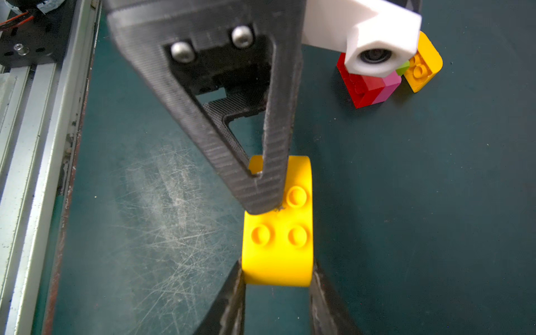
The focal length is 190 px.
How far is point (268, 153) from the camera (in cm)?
7.7
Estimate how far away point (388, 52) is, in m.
0.092
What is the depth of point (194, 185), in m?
0.196
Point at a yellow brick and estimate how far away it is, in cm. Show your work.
Position in the image: (278, 232)
Opposite edges: (244, 219), (312, 221)
Size in the image = sqrt((312 - 244)^2 + (221 - 219)^2) = 68 px
Actual size ≈ 3.2 cm
Depth = focal length * actual size / size in the image = 190 * 3.2 / 68 = 8.9 cm
